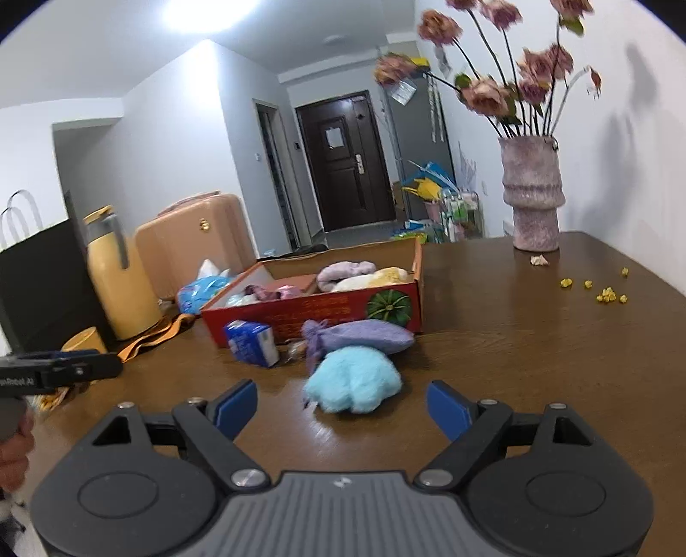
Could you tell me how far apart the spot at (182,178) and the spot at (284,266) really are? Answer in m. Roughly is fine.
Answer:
Around 2.9 metres.
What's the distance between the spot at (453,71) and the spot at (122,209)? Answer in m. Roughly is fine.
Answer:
Around 3.7 metres.
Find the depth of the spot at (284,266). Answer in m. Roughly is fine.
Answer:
Around 0.6 metres.
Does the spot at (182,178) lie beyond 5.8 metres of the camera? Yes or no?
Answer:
No.
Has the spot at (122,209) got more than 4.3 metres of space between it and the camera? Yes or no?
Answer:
No.
